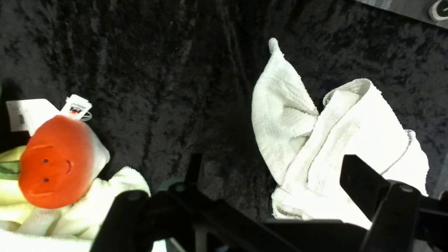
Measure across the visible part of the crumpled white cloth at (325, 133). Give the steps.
Physical size: about 17.8 cm
Edges: (252, 125), (419, 144)
Size in pixels = sqrt((419 - 252)^2 + (144 - 125)^2) = 168 px
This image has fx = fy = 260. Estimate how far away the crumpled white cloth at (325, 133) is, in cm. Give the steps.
Distance from the camera = focal length * physical size / size in pixels = 260 * 17.8 / 168 = 27.5 cm
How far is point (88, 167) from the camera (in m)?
0.248
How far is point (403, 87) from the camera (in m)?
0.316
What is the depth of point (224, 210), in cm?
9.3
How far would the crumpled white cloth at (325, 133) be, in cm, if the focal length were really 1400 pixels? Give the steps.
Distance from the camera = focal length * physical size / size in pixels = 1400 * 17.8 / 168 = 148.3 cm
